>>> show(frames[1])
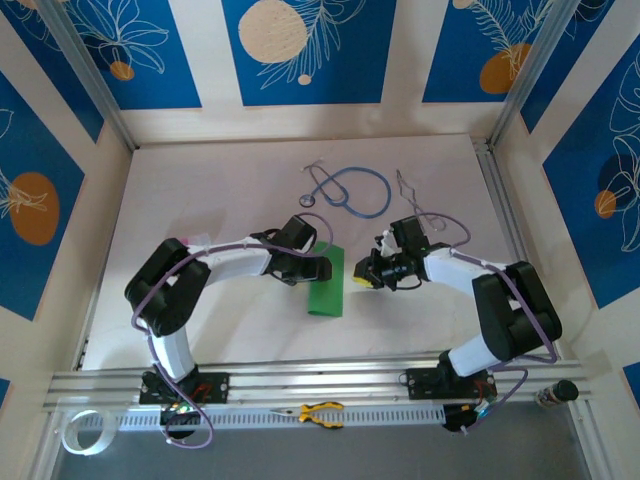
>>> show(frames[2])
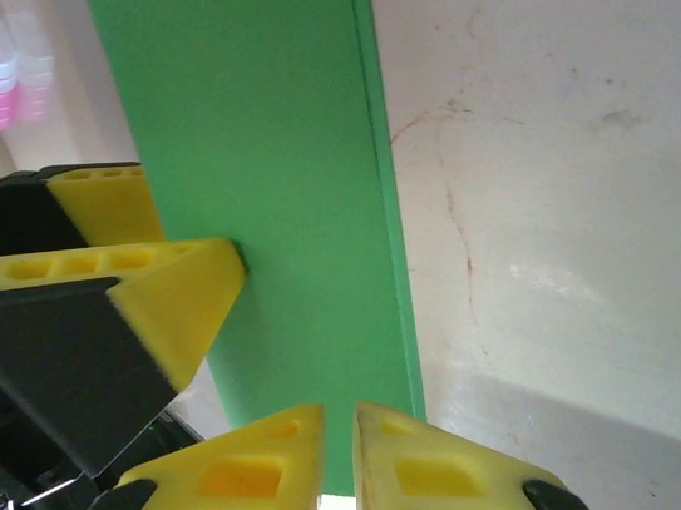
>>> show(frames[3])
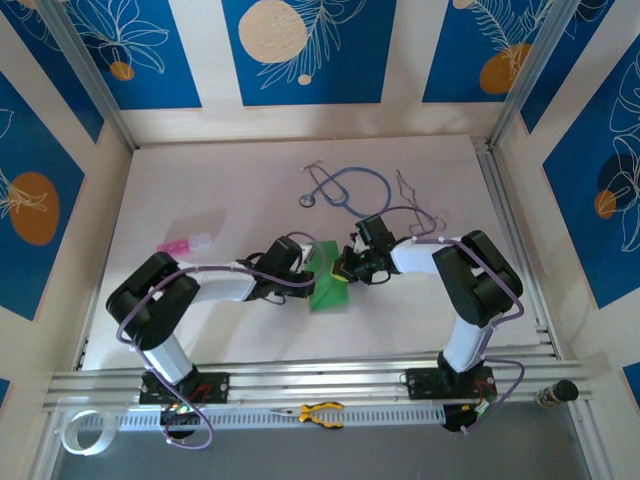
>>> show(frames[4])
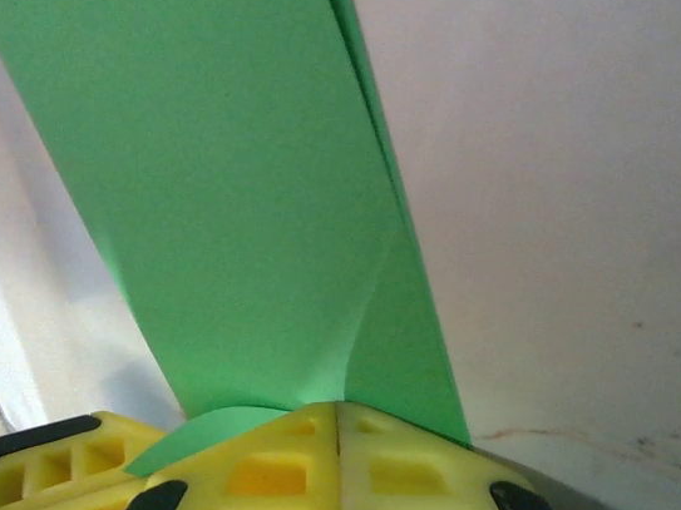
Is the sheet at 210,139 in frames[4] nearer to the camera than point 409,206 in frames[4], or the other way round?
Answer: point 409,206 in frames[4]
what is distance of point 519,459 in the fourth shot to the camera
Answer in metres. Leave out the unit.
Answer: 0.07
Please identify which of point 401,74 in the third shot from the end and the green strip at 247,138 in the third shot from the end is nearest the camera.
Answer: point 401,74 in the third shot from the end
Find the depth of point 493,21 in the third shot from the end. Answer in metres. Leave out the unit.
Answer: 0.09
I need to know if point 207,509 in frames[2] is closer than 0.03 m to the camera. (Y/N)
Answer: N.
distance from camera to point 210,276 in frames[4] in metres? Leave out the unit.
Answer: 0.10
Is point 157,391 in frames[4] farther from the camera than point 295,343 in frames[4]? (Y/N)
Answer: Y.
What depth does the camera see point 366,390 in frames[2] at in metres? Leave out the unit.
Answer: 0.15
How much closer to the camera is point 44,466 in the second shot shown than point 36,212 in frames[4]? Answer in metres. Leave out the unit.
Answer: 0.04
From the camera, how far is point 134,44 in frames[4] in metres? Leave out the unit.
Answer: 0.09
